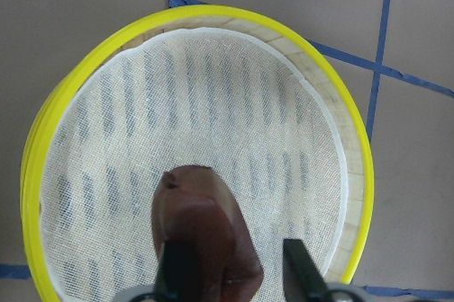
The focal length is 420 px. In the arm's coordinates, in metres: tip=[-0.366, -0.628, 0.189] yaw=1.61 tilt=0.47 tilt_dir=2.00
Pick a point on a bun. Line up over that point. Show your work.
Bun: at (204, 228)
Spot straight below the gripper: (233, 267)
Gap right in the image ≈ -0.015 m
Gap up in the image ≈ 0.018 m
Image right, in the arm's axes = (cos(yaw), sin(yaw)) = (cos(1.61), sin(1.61)) = (-0.039, 0.999)
Image up, in the arm's axes = (-sin(yaw), cos(yaw)) = (-0.999, -0.039)
Move = gap right × image right + gap up × image up = -0.015 × (-0.039, 0.999) + 0.018 × (-0.999, -0.039) = (-0.017, -0.016) m
New position = tip + move = (-0.366, -0.628) + (-0.017, -0.016) = (-0.383, -0.644) m
Distance to move = √((-0.017)² + (-0.016)²) = 0.023 m
Lined up before moving (within 0.02 m)? 0.023 ≥ 0.02, so no
